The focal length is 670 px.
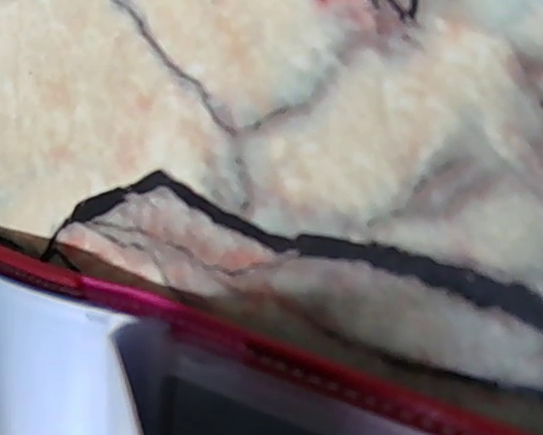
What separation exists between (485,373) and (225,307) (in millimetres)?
45

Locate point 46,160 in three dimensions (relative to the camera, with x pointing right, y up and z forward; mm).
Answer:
(-48, 13, 139)

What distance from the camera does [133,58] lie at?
0.12m

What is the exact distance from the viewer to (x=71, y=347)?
123 mm

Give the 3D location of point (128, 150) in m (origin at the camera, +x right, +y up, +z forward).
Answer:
(-0.026, 0.012, 0.120)

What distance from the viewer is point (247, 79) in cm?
9.9

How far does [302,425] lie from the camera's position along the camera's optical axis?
88 mm

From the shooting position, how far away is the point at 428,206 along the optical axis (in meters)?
0.08

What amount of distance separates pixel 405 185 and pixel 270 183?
0.074 ft

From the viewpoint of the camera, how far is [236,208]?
0.338ft

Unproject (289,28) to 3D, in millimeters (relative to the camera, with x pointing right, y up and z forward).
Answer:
(3, 27, 94)

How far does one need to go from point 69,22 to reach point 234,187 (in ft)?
0.18

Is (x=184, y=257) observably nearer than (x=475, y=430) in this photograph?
No

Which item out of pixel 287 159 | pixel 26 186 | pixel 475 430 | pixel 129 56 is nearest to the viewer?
pixel 475 430

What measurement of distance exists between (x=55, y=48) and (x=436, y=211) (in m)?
0.09

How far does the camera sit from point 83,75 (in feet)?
0.41

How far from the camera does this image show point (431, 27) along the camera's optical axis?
0.08m

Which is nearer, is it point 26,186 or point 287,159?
point 287,159

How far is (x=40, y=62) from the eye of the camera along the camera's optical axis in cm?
13.7

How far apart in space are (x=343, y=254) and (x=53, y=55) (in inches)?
3.15

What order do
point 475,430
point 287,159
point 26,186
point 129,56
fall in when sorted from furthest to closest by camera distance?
point 26,186 → point 129,56 → point 287,159 → point 475,430

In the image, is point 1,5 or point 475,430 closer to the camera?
point 475,430

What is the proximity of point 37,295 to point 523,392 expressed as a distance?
0.10 meters
